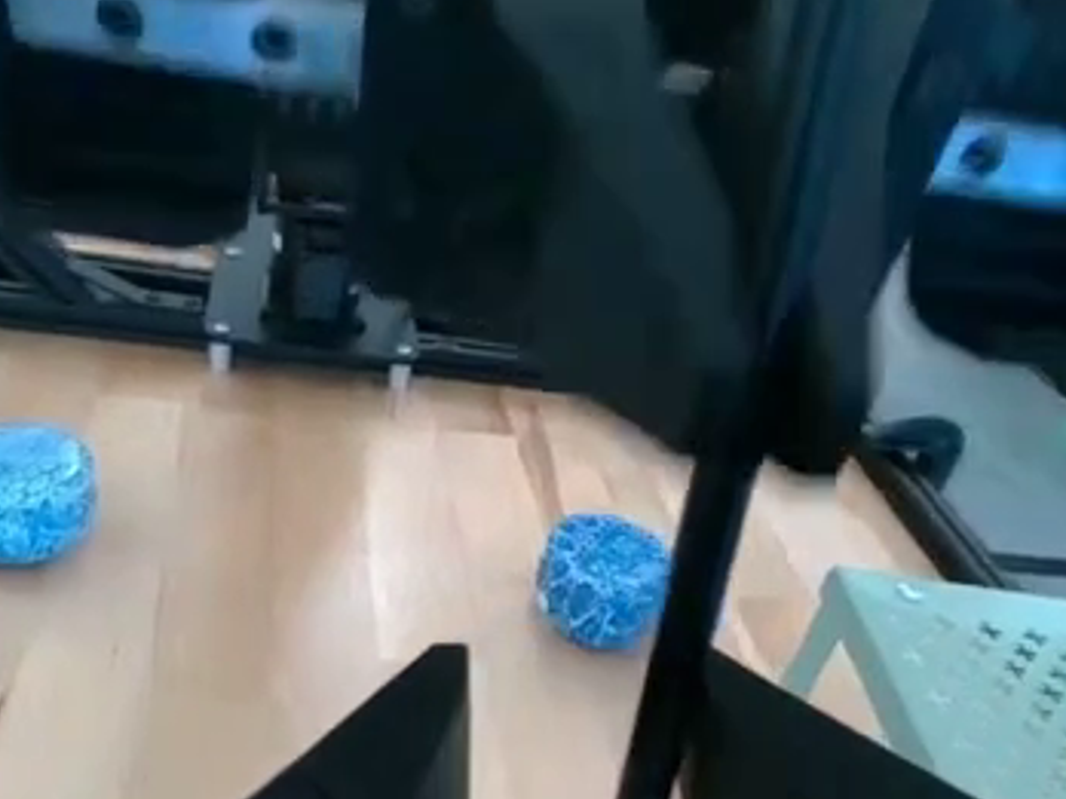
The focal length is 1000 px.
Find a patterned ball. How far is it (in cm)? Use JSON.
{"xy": [604, 558], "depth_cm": 45.0}
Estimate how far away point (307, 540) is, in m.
0.48
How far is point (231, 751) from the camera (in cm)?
37.2
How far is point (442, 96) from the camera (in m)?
0.13
